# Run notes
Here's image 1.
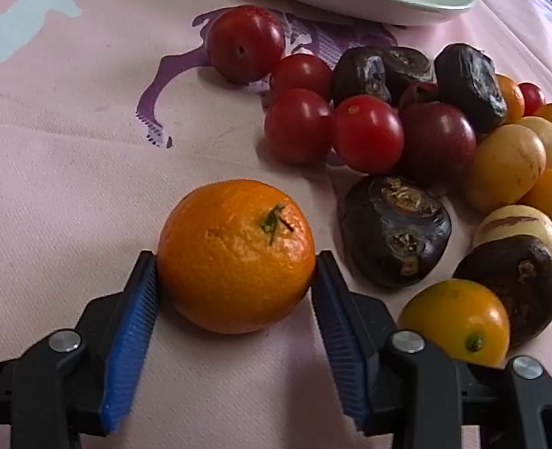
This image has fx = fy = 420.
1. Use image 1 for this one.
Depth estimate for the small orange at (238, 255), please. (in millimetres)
Approx. 102 mm.
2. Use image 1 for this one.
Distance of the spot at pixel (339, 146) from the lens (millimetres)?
Approx. 149 mm.
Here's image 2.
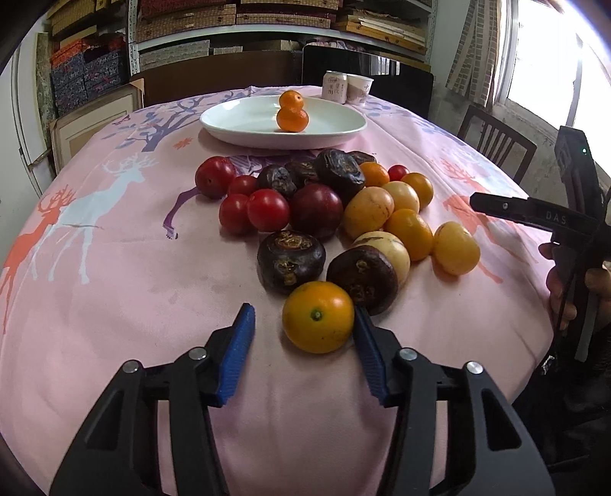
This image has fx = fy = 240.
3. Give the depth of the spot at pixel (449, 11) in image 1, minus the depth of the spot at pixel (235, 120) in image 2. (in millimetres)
-100 mm.
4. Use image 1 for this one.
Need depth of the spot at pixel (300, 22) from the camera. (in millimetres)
Approx. 248 mm.
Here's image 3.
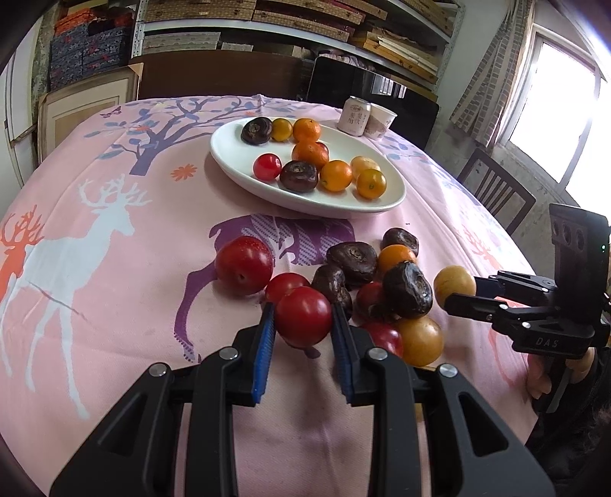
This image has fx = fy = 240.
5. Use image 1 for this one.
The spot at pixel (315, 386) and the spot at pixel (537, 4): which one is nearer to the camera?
The spot at pixel (315, 386).
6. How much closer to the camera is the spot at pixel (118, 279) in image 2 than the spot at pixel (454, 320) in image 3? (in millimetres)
52 mm.
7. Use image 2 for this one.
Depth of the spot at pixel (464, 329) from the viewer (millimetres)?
Approx. 125 mm.
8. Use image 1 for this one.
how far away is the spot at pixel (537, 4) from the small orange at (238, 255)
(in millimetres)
Approx. 565 mm.
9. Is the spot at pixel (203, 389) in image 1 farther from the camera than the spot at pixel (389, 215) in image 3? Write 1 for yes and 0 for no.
0
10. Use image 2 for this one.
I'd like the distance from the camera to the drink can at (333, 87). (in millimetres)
Approx. 484 mm.
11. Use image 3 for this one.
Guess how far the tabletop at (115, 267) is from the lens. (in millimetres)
Approx. 137 mm.
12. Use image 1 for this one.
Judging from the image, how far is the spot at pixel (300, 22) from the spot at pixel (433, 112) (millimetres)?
Approx. 135 mm.
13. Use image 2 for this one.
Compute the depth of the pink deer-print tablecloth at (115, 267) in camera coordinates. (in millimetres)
Approx. 139 mm.
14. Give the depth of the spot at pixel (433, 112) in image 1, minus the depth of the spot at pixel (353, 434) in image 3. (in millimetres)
49 mm.
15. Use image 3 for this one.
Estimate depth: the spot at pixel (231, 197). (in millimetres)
Approx. 224 mm.
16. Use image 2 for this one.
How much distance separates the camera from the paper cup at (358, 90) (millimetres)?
Approx. 497 mm.
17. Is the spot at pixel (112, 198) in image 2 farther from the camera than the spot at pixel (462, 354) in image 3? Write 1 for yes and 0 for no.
1
